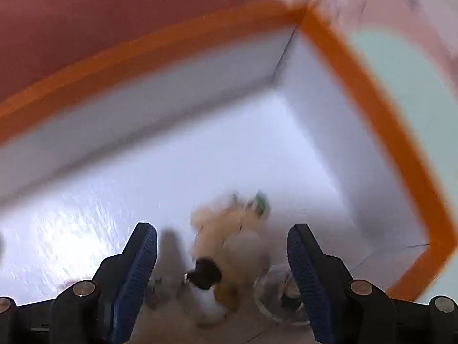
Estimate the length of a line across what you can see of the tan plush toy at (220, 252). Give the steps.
Real span ≈ 3.7 cm
Opposite edges: (190, 252), (264, 252)
Span in the image = 264 - 190 = 74 px
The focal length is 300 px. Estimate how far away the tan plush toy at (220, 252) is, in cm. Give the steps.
Depth = focal length * real span / span in the image = 300 * 3.7 / 74 = 15.0 cm
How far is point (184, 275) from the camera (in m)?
0.133
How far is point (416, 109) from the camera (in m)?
0.194
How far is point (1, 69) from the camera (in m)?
0.144
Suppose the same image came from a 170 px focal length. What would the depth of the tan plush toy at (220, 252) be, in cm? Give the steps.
Depth = focal length * real span / span in the image = 170 * 3.7 / 74 = 8.5 cm
